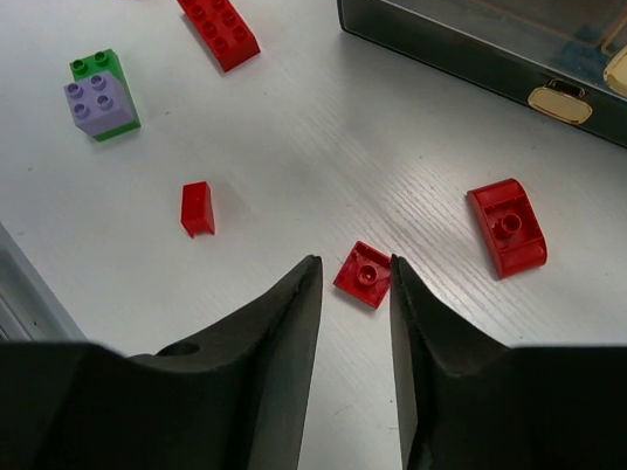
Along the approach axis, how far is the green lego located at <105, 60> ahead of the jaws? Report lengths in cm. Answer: 21.2 cm
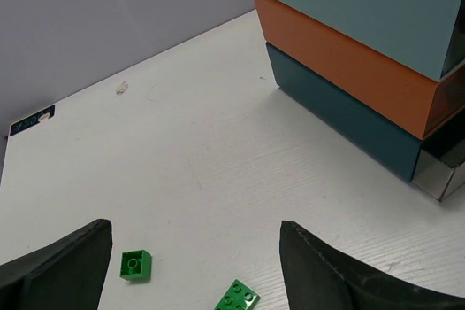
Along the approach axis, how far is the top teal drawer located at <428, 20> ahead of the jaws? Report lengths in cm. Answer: 14.1 cm
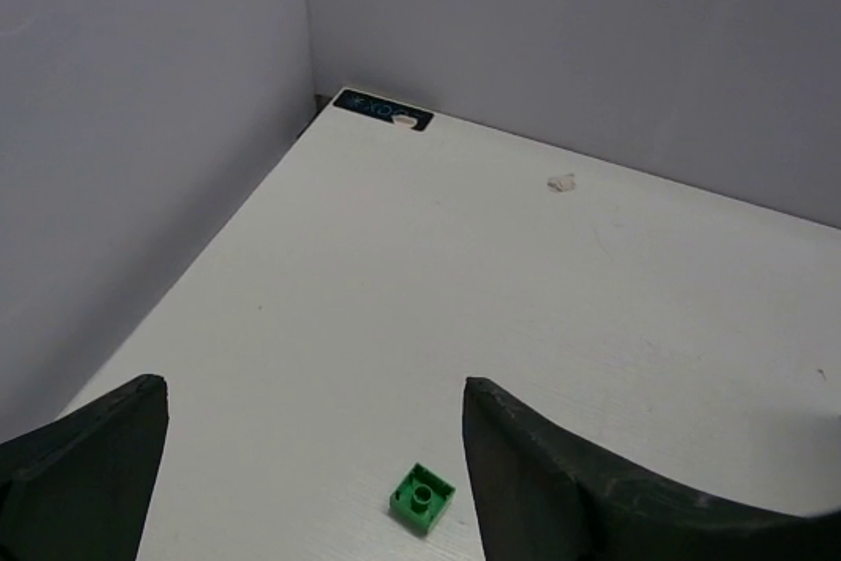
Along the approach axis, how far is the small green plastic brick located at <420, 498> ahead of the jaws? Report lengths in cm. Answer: 9.2 cm
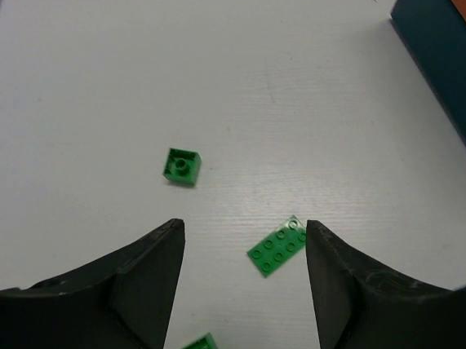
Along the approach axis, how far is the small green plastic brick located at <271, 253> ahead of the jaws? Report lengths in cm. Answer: 7.7 cm
